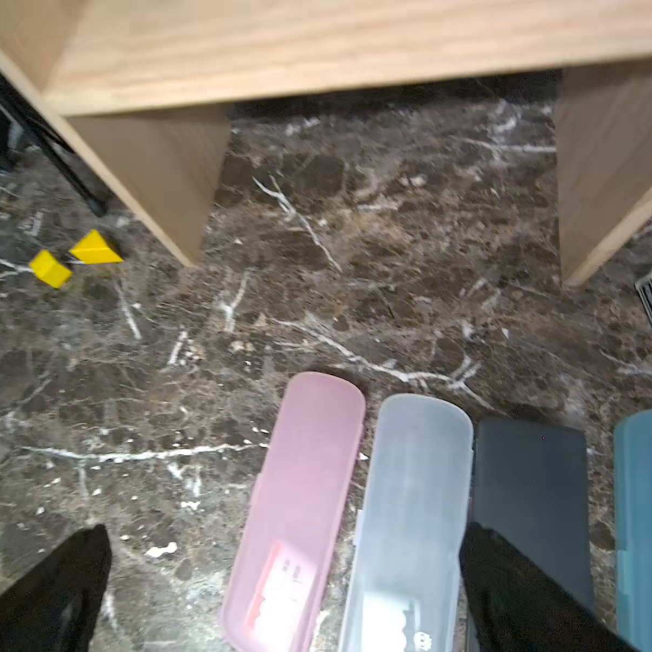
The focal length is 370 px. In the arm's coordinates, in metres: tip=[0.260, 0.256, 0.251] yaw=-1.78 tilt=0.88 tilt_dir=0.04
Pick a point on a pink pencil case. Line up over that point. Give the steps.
Pink pencil case: pixel (299, 480)
Where the gripper would land: (360, 509)
Gap right in the picture ~ -0.049 m
Gap up in the picture ~ 0.021 m
Picture right, in the arm's axes = (cos(yaw), sin(yaw)) = (cos(-1.78), sin(-1.78)) = (-0.208, -0.978)
Picture up, in the arm's axes = (-sin(yaw), cos(yaw)) = (0.978, -0.208)
Move = gap right * picture right + gap up * picture up = -0.049 * (-0.208, -0.978) + 0.021 * (0.978, -0.208) = (0.031, 0.044) m
New position = tip + move = (0.260, 0.256) + (0.031, 0.044) = (0.291, 0.300) m
Length of the move = sqrt(0.031**2 + 0.044**2) = 0.054 m
Lined up to begin with (within 0.02 m)? 0.054 >= 0.02, so no
